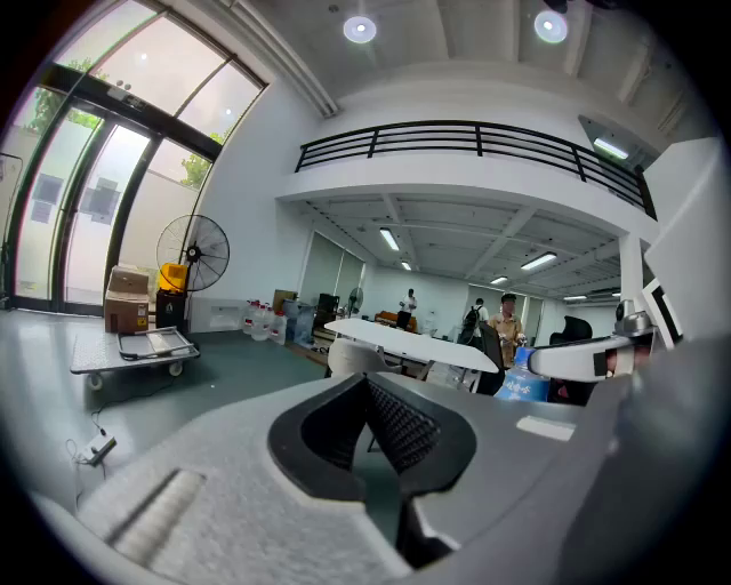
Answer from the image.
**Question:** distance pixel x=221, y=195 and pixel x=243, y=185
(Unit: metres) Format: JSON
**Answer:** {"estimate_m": 0.427}

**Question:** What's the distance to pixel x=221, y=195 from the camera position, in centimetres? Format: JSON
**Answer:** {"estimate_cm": 190.3}

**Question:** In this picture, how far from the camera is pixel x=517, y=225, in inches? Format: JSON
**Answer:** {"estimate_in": 81.8}

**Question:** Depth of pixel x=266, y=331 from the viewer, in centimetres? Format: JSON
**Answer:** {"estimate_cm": 241.5}

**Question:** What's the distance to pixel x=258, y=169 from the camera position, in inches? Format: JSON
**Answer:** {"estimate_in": 90.2}

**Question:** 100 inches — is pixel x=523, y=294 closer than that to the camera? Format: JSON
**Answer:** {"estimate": false}

